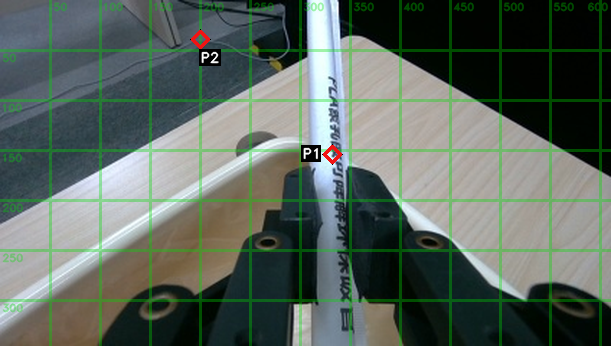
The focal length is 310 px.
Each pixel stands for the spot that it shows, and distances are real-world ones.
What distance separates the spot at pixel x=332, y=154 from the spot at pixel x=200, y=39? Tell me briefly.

roughly 1629 mm

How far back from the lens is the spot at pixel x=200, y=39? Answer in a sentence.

It's 1515 mm away.

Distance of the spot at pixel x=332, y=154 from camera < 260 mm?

yes

